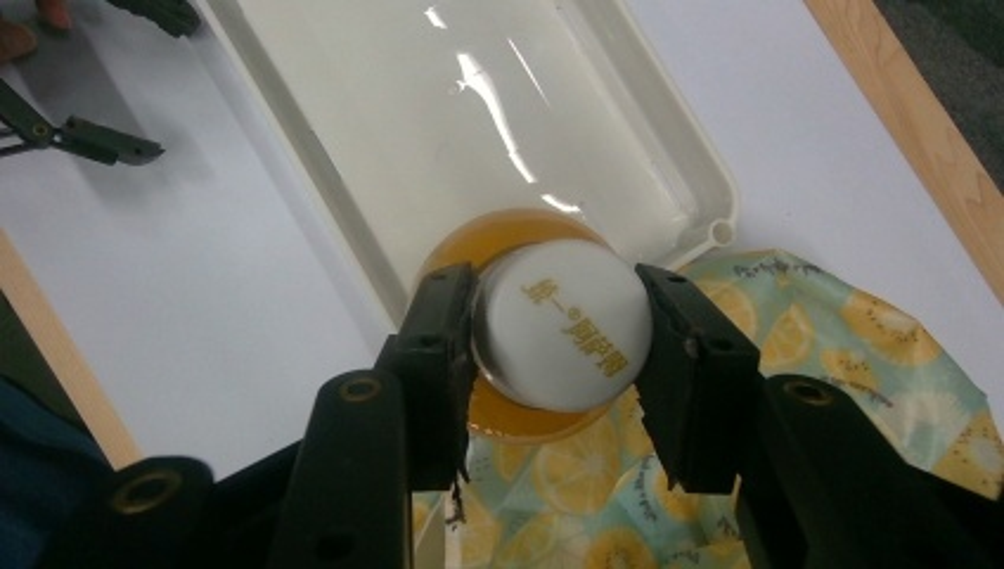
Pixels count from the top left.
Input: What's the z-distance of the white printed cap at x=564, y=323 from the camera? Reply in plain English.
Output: Approximately 9.2 centimeters.
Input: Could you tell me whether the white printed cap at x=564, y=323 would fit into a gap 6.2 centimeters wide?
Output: yes
